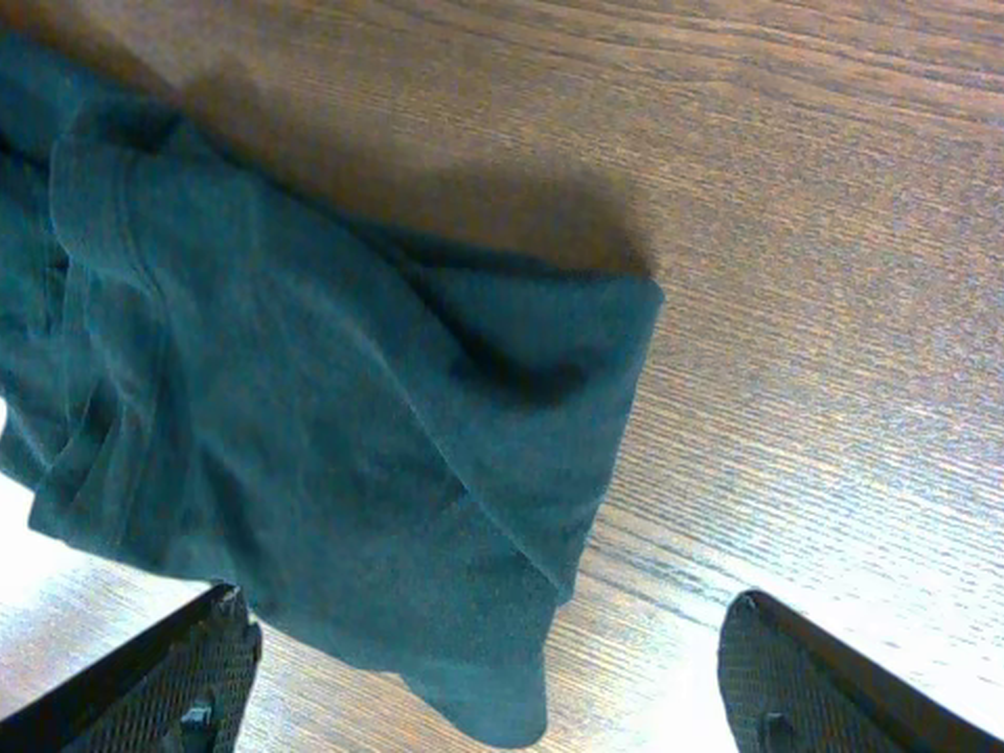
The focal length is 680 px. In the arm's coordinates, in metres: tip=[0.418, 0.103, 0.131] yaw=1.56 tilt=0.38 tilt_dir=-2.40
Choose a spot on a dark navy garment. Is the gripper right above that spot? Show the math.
Dark navy garment: at (316, 390)
Where the gripper would land: (593, 428)
Offset right in the picture ≈ -0.095 m
Offset up in the picture ≈ 0.008 m
Picture right, in the arm's axes = (cos(yaw), sin(yaw)) = (cos(1.56), sin(1.56)) = (0.011, 1.000)
Picture up, in the arm's axes = (-sin(yaw), cos(yaw)) = (-1.000, 0.011)
Move = offset right * picture right + offset up * picture up = -0.095 * (0.011, 1.000) + 0.008 * (-1.000, 0.011) = (-0.009, -0.095) m
Goal = tip + move = (0.418, 0.103) + (-0.009, -0.095) = (0.409, 0.008) m
Distance to move = sqrt((-0.009)^2 + (-0.095)^2) = 0.095 m
Lined up (within 0.02 m)? 0.095 >= 0.02, so no
